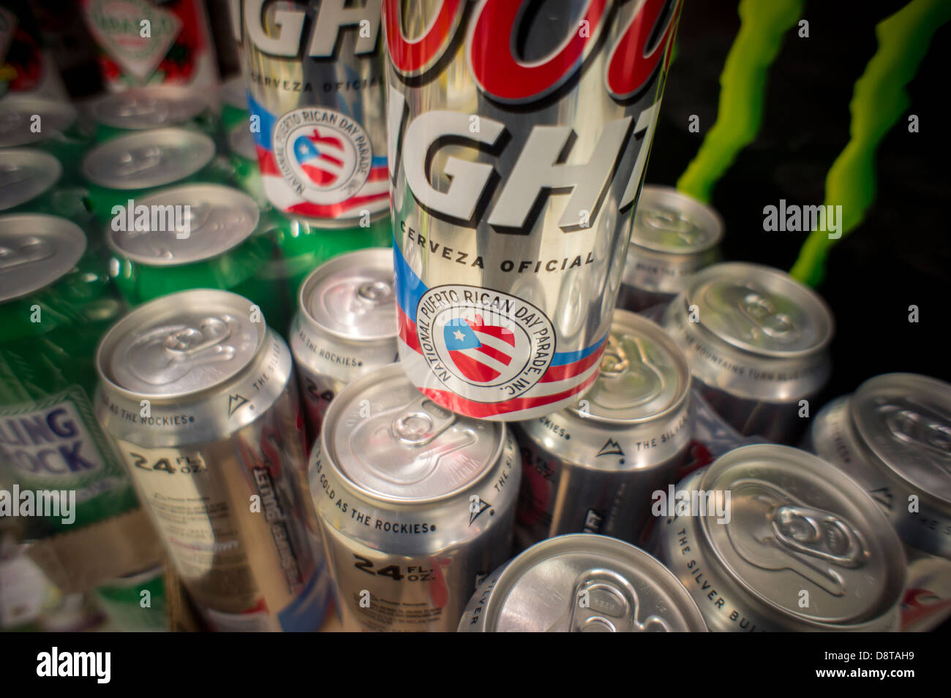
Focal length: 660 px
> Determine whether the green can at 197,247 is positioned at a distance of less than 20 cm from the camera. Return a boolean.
False
